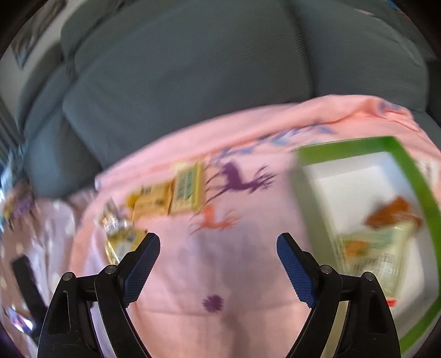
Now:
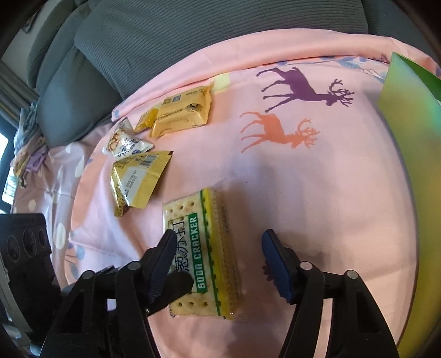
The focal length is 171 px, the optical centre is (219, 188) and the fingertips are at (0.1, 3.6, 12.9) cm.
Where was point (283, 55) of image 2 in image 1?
[226, 143]
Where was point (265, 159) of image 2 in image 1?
[203, 240]
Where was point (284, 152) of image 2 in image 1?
[215, 234]
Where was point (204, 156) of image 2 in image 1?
[167, 237]
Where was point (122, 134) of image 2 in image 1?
[109, 213]
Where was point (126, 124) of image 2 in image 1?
[112, 204]
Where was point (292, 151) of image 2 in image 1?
[220, 233]
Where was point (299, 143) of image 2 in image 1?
[225, 227]
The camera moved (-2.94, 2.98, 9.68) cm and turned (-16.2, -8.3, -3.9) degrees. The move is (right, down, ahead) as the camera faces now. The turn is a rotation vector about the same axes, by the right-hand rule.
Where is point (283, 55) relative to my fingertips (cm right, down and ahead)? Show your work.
Same point in image 1: (226, 143)
Lens distortion: too large to triangulate
Depth: about 18.0 cm
Right of the camera: about 9.5 cm
Down from the camera: about -19.5 cm
From the fingertips = (right, down, depth) - fingertips = (9.5, -19.5, 18.0) - (0.1, 3.6, 12.9) = (9.4, -23.1, 5.1) cm
Between the fingers? no
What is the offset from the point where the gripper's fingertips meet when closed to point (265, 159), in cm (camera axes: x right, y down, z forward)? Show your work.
Same point in image 1: (203, 240)
Lens distortion: small
Corrected for the turn = (203, 240) rotated by (16.2, 8.3, 3.9) degrees = (226, 190)
Shift in x = 226 - 265 = -39 px
Pixels from centre = 226 - 219 = 7 px
Depth = (focal length * move right - pixels from centre * move ahead) / shift = (171 * (-2.94) - 7 * 9.68) / (-39) = (-502.74 - 67.76) / (-39) = -570.5 / (-39) = 14.6 cm
Right of the camera: about 4.1 cm
Down from the camera: about -2.5 cm
From the fingertips = (right, down, depth) - fingertips = (4.1, -2.5, 14.6) - (0.1, 3.6, 12.9) = (4.0, -6.1, 1.7) cm
Between the fingers? no
